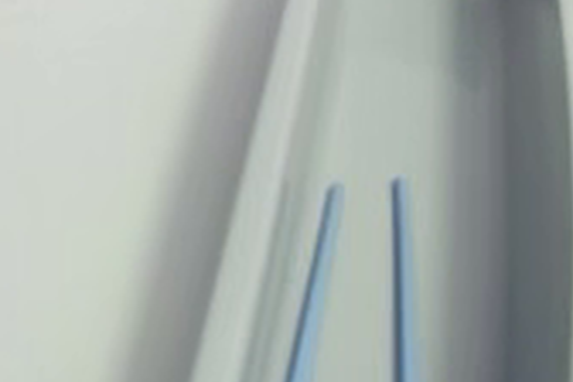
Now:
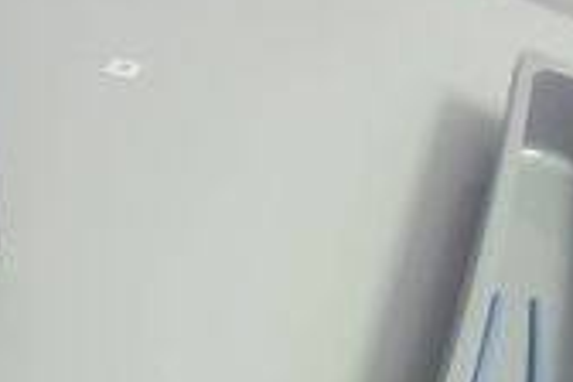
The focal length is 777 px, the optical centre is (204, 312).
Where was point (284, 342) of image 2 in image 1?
[6, 335]
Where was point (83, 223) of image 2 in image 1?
out of view
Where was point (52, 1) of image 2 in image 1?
out of view
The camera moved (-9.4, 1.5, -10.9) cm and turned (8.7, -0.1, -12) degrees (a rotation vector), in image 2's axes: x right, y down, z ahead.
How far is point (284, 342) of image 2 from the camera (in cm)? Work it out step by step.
In image 1: (6, 335)
Lens distortion: small
Corrected for the turn = (6, 335) rotated by (-8.7, 0.1, 12) degrees = (-8, 411)
Shift in x = -8 − 284 = -292 px
Pixels from centre = -8 − 204 = -212 px
Depth = (focal length × move right − pixels from centre × move ahead) / shift = (777 × (-9.4) − (-212) × (-10.9)) / (-292) = (-7303.8 − 2310.8) / (-292) = -9614.6 / (-292) = 32.9 cm
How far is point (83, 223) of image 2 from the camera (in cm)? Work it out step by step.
In image 1: out of view, so can't triangulate
Depth by eye ≈ 35.3 cm
